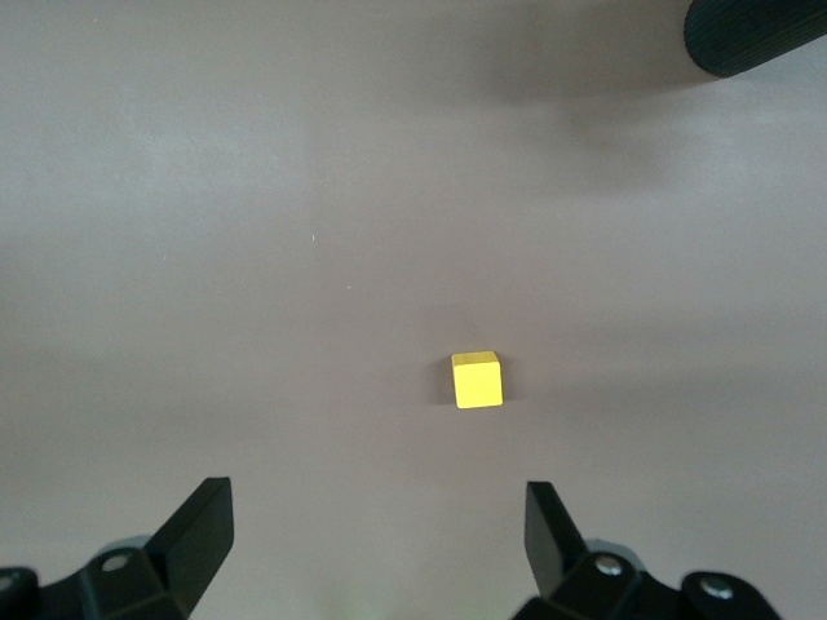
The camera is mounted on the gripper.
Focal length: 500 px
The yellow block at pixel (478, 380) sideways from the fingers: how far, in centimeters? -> Right 8.1 centimeters
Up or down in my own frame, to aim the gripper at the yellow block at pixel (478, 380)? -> Down
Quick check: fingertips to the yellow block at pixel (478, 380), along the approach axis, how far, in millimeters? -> 369 millimeters
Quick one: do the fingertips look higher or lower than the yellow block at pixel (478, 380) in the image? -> Lower
